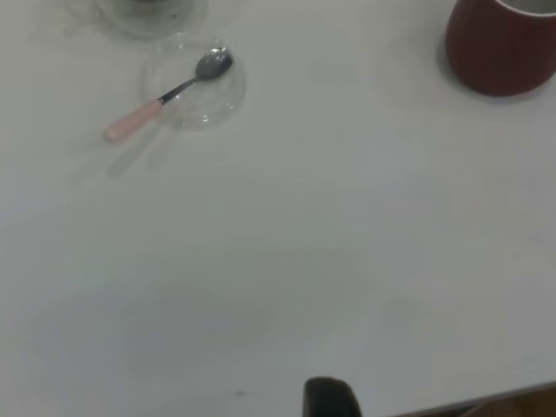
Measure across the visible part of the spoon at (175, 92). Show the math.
Physical size ≈ 12.5 cm
Edge pixels: (111, 141), (229, 53)
Size in the image = √((229 - 111)² + (141 - 53)²) = 147 px
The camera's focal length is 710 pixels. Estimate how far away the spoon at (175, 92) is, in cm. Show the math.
Distance from the camera = focal length · physical size / size in the image = 710 · 12.5 / 147 = 60.4 cm
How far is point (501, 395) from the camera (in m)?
0.469
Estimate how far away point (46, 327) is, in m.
0.495
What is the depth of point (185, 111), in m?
0.570
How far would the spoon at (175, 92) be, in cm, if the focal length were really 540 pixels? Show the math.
Distance from the camera = focal length · physical size / size in the image = 540 · 12.5 / 147 = 45.9 cm
